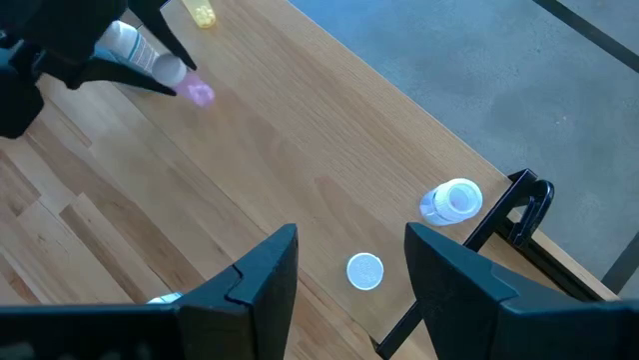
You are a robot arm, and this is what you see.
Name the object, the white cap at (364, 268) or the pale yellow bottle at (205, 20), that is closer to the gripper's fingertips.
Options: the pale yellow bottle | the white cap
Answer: the white cap
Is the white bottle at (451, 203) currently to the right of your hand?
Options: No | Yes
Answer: Yes
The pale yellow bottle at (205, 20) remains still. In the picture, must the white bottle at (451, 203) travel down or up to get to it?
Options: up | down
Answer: up
